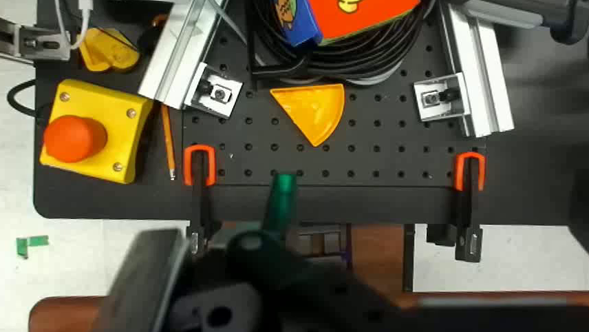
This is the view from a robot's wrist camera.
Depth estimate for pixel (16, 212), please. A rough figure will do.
The camera is 125 centimetres from pixel (16, 212).
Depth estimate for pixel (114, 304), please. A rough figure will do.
The camera is 10 centimetres from pixel (114, 304).
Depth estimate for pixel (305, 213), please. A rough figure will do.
The camera is 52 centimetres from pixel (305, 213).
